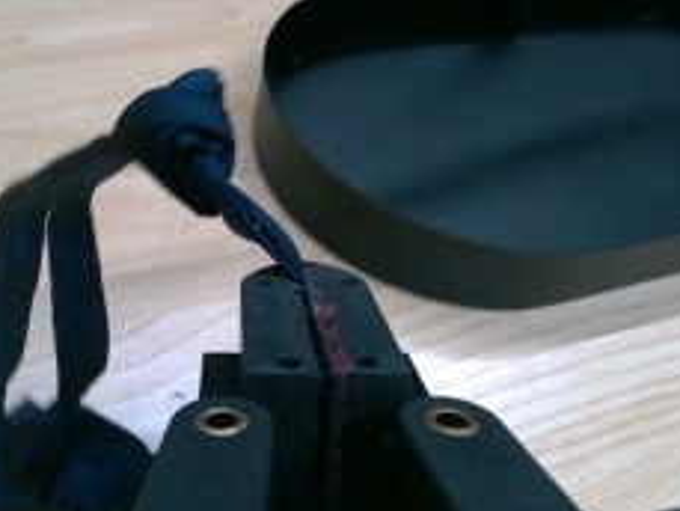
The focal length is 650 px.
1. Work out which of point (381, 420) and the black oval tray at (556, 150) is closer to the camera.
point (381, 420)
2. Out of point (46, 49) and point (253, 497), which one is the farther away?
point (46, 49)
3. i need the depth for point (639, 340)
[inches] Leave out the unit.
9
